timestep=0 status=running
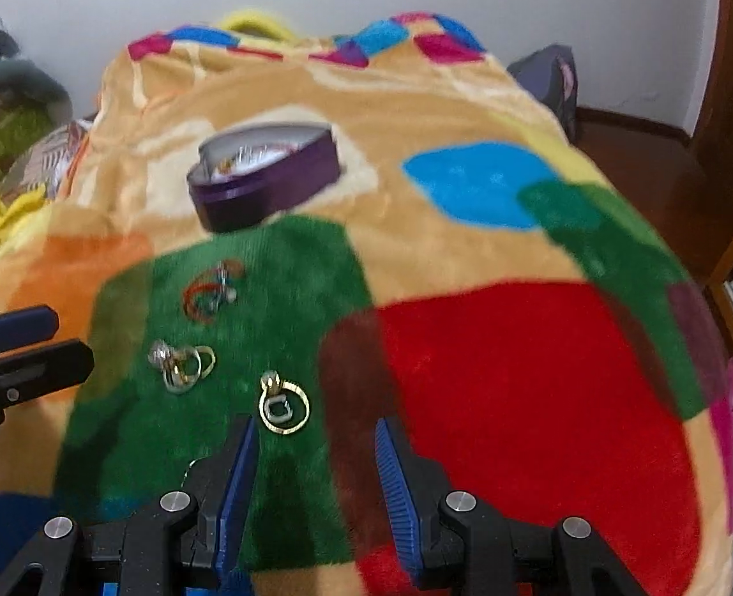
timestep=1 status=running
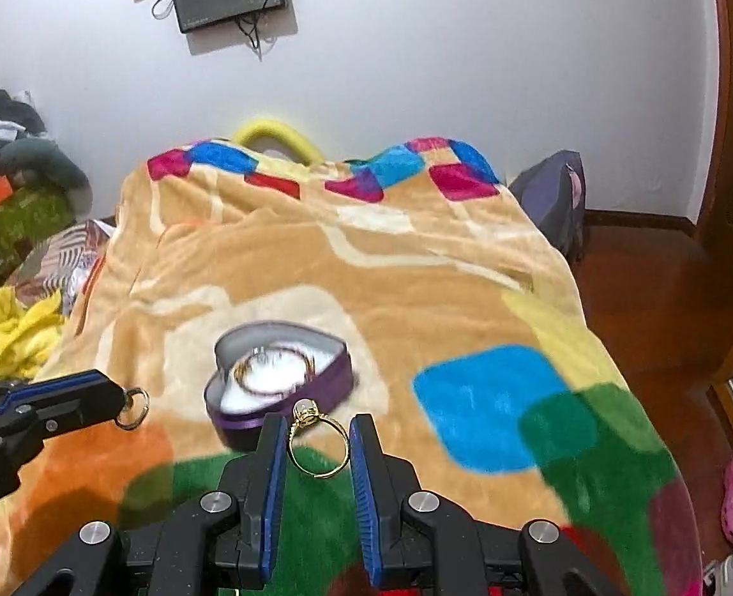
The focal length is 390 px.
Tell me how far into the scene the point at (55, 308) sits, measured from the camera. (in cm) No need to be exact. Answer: 58
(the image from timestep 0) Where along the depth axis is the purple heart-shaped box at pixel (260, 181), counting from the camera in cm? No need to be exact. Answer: 21
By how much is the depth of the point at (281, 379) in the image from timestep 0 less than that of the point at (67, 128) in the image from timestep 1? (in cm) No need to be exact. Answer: 114
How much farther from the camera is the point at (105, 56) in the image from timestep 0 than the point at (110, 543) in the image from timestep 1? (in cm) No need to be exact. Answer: 111
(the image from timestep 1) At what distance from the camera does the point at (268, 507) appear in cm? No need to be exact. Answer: 7
